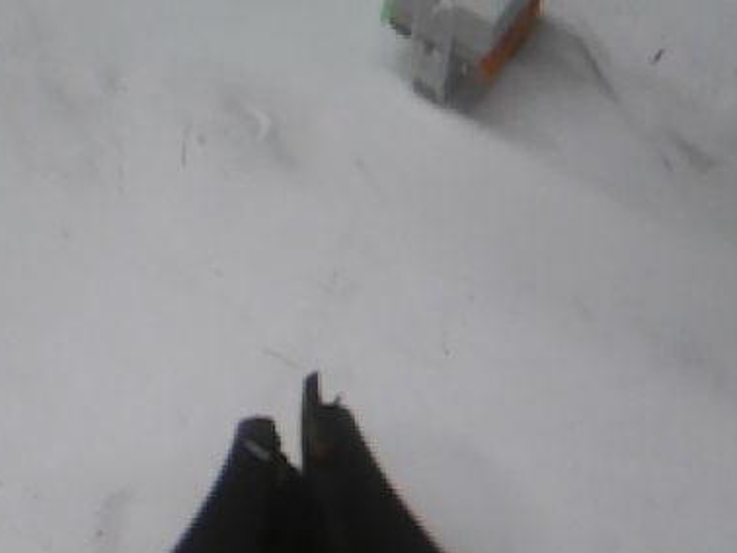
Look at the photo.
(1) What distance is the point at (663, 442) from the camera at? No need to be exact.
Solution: Roughly 9 inches
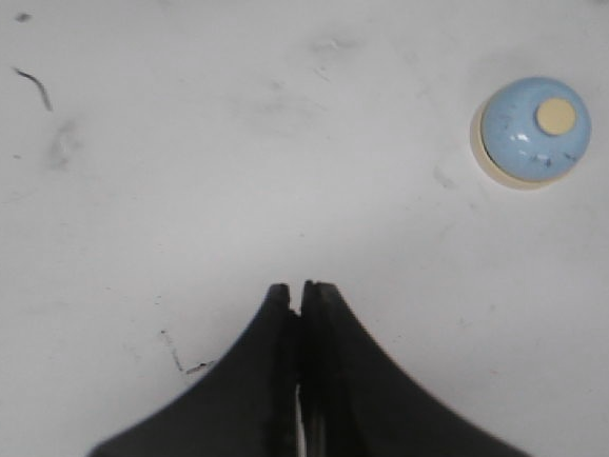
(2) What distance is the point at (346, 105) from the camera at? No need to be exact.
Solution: Roughly 12 inches
